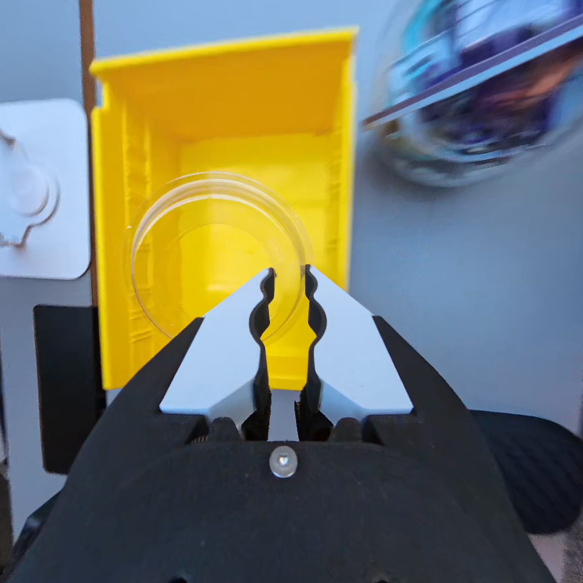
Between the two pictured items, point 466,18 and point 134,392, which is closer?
point 134,392

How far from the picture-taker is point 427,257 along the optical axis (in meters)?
0.273

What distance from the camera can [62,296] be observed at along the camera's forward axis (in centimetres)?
34.2

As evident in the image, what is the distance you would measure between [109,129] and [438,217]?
330 mm

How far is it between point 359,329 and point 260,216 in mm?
88

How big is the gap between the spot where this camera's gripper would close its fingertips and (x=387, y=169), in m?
0.199

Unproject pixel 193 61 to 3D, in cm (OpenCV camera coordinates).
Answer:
(-7.7, -18.1, 19.3)

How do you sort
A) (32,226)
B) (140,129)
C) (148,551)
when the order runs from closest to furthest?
(148,551)
(140,129)
(32,226)

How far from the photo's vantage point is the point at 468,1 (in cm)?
14.3

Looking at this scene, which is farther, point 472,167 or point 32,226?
point 32,226

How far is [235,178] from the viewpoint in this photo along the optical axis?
0.142 meters

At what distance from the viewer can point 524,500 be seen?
0.261 meters

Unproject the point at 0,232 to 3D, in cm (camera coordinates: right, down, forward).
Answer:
(-40.2, -8.1, 33.8)

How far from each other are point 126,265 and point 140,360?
13.7cm

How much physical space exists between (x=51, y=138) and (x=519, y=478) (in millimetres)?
686

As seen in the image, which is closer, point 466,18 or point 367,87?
point 466,18

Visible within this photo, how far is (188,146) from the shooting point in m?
0.298

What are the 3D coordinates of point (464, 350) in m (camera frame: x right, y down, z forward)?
(0.195, 0.067, 0.275)

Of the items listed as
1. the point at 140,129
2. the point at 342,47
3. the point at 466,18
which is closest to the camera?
the point at 466,18

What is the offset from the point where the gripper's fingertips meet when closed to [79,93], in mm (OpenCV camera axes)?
(-272, -240, 161)

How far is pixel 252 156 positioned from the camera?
0.947ft

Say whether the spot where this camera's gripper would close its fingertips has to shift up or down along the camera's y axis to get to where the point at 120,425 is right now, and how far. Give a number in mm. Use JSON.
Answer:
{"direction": "down", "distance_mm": 47}

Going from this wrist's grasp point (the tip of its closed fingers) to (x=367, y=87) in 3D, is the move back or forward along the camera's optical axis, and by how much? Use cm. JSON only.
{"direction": "forward", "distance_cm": 11.3}

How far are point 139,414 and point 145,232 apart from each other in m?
0.118

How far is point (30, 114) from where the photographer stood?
0.320 m

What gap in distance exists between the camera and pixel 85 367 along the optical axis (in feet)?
1.134
